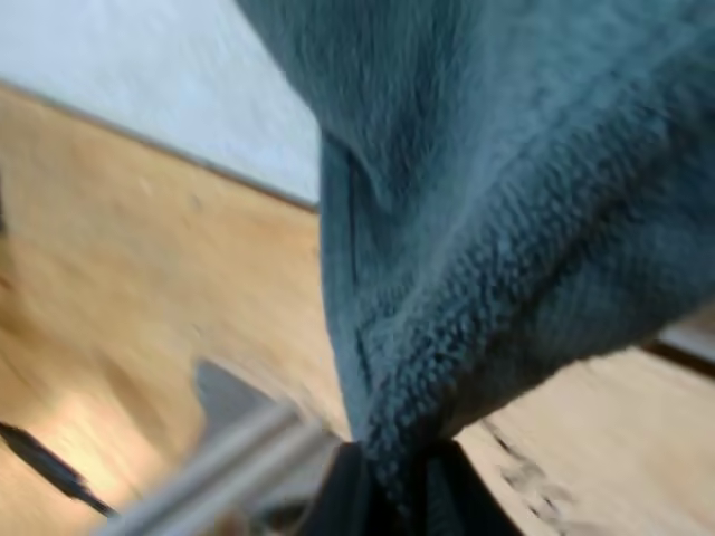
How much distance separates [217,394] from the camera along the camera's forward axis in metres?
0.360

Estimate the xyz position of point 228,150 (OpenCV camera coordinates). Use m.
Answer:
(-0.055, -0.052, 0.276)

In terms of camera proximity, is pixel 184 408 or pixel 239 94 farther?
pixel 184 408

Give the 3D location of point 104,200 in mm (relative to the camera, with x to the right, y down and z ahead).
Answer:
(-132, -39, 346)

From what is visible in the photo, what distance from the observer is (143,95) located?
0.967 ft

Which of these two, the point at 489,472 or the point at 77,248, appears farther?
the point at 77,248

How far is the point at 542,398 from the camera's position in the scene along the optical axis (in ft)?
0.763

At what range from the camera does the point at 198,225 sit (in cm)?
30.9

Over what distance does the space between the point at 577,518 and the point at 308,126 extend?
0.557 feet

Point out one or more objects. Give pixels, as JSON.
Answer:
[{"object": "towel", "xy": [492, 201]}]

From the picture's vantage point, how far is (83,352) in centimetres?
43.6

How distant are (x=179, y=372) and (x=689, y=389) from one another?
263 millimetres

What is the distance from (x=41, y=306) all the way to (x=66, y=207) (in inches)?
4.07

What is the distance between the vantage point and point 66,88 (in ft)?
1.073

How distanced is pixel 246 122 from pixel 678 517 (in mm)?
205

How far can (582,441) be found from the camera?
230mm

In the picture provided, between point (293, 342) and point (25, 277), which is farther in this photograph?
point (25, 277)

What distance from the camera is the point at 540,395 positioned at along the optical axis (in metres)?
0.233
